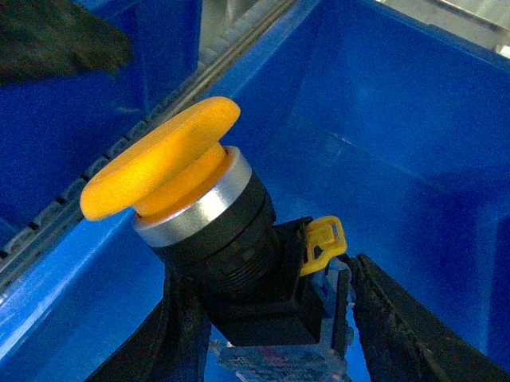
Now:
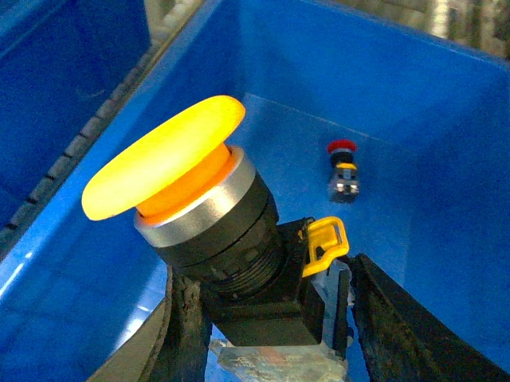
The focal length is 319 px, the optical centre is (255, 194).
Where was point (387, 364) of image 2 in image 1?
on the gripper
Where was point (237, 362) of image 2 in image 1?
moved
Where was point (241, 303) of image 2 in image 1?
moved
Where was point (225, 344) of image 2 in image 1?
moved
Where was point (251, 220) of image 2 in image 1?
moved
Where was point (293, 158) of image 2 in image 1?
hidden
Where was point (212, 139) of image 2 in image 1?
moved
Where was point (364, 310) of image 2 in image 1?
on the gripper
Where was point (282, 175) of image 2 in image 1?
hidden
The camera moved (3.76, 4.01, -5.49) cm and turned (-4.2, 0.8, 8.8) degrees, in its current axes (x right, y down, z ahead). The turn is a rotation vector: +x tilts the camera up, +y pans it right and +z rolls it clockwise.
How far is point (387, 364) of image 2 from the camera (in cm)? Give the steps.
Match in image 1: it moves with the camera, so can't triangulate
Estimated depth ≈ 7.4 cm
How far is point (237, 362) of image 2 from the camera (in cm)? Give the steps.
Match in image 1: it moved, so can't triangulate
Estimated depth ≈ 9.5 cm
